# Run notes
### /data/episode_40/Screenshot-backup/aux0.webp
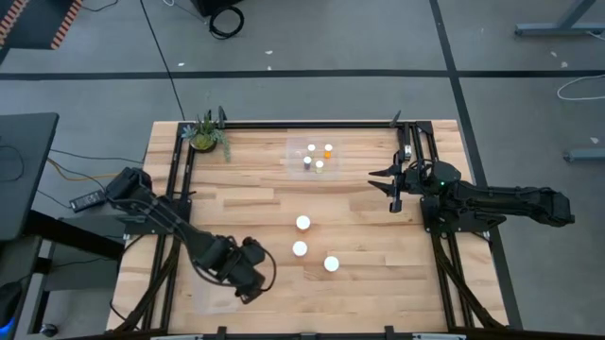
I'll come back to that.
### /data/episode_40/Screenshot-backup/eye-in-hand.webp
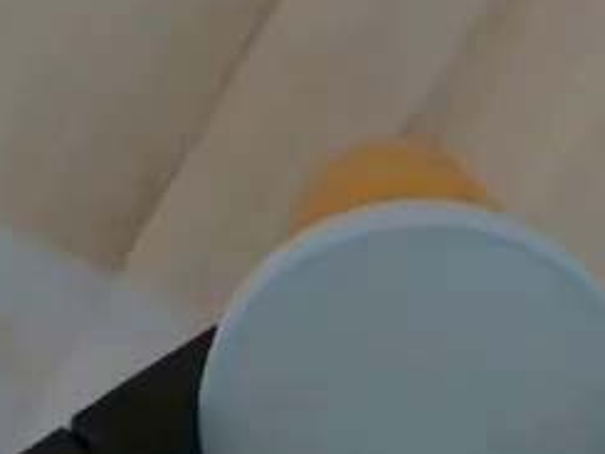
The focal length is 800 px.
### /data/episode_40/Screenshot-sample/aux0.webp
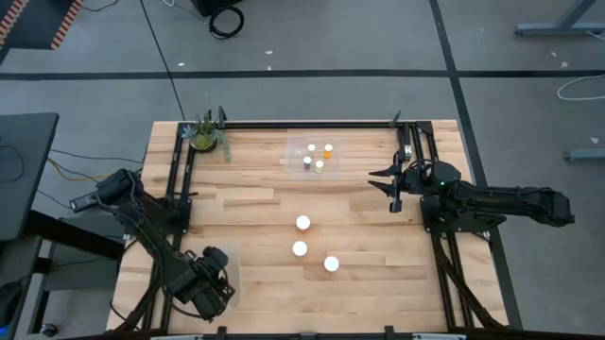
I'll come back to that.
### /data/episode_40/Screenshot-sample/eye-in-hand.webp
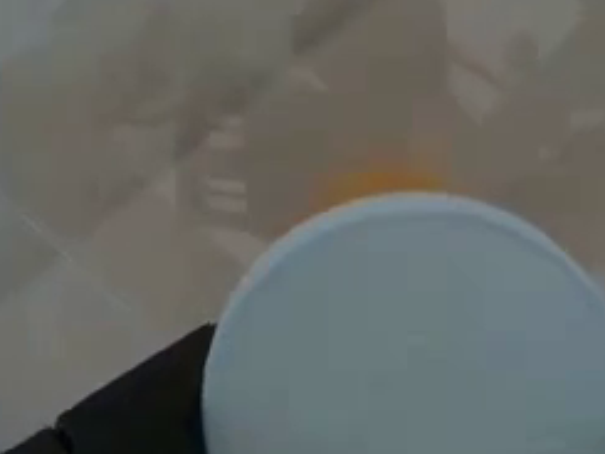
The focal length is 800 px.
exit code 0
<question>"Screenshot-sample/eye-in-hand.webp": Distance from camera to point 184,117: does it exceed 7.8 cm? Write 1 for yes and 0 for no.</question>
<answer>1</answer>
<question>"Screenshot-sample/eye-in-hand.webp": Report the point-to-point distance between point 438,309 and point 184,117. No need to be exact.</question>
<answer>11 cm</answer>
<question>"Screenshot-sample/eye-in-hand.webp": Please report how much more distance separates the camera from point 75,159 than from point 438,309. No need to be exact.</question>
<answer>10 cm</answer>
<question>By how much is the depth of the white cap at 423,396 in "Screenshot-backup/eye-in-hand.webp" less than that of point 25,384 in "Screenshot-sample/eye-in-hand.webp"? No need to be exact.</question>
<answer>11 cm</answer>
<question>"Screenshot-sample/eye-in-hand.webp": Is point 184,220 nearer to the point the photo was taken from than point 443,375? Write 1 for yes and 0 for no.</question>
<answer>0</answer>
